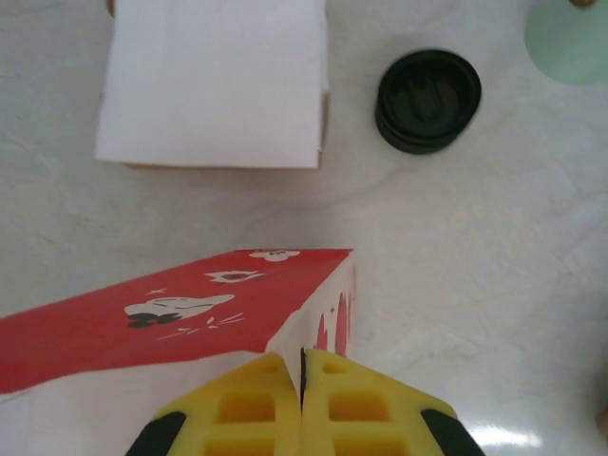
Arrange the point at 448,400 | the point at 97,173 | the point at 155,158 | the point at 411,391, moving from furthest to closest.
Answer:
1. the point at 97,173
2. the point at 448,400
3. the point at 155,158
4. the point at 411,391

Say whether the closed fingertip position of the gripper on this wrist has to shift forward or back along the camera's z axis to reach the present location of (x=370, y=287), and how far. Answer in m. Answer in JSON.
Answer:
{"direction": "forward", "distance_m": 0.285}

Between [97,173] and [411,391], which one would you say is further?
[97,173]

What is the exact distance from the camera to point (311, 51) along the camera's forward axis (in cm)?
33.5

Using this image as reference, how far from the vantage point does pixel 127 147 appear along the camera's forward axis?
1.104 feet

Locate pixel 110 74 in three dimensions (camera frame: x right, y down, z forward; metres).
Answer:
(-0.176, -0.145, 0.346)

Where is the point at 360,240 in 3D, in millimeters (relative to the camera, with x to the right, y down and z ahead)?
(63, 12, 382)

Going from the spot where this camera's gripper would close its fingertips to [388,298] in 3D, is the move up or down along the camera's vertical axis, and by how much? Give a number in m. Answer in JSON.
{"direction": "down", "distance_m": 0.035}

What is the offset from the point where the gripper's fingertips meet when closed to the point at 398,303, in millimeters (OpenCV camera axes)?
(100, 39, 282)

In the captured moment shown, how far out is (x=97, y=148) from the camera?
1.101 ft

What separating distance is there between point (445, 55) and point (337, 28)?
5.03 inches

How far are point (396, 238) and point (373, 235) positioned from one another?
0.077 ft

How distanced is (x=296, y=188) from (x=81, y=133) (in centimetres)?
24.6

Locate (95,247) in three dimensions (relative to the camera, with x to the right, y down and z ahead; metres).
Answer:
(-0.216, 0.019, 0.395)

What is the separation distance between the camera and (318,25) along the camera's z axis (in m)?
0.338

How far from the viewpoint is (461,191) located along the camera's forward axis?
381mm

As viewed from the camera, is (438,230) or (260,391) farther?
(438,230)

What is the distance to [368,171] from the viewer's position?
1.272 feet

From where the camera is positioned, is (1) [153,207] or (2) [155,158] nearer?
(2) [155,158]

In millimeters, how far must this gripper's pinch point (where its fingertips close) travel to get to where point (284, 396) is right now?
26

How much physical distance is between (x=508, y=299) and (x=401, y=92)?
0.756 ft

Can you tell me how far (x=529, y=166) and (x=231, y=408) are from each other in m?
0.410

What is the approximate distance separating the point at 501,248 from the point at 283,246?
0.723 ft

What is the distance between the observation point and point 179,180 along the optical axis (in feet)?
1.301

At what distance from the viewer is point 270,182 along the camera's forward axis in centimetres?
39.2

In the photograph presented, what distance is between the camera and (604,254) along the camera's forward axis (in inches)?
14.51

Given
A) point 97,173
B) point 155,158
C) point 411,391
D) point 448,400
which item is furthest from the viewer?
point 97,173
